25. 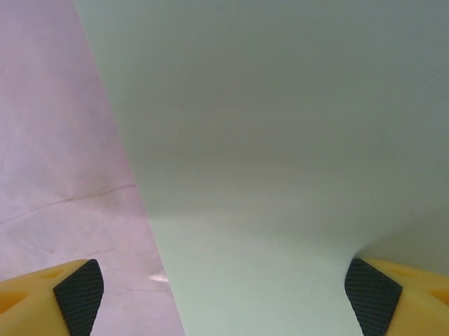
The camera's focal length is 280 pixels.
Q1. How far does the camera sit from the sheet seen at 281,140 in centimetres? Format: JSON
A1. {"result_cm": 8.0}

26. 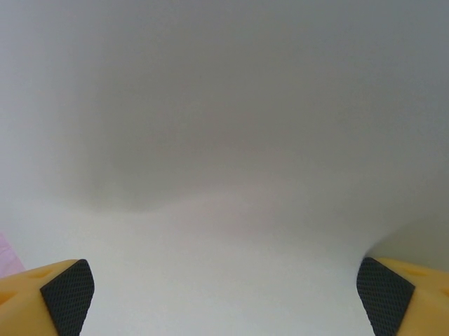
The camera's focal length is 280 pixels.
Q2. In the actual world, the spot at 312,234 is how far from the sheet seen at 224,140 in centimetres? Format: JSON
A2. {"result_cm": 4.3}

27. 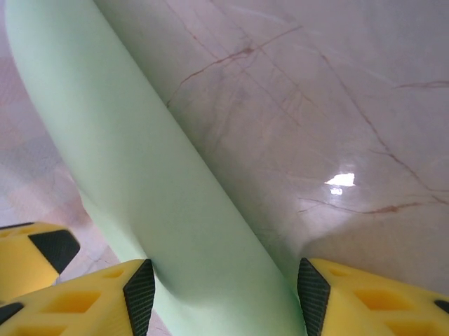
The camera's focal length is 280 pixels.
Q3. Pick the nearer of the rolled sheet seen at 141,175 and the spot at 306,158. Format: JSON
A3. {"result": "spot at 306,158"}

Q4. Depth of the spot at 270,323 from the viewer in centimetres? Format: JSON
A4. {"result_cm": 9.2}

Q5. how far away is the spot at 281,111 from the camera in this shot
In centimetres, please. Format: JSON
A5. {"result_cm": 7.3}

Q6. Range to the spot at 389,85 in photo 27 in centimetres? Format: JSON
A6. {"result_cm": 5.7}

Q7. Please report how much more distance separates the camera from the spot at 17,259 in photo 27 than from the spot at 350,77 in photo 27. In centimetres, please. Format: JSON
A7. {"result_cm": 8.8}

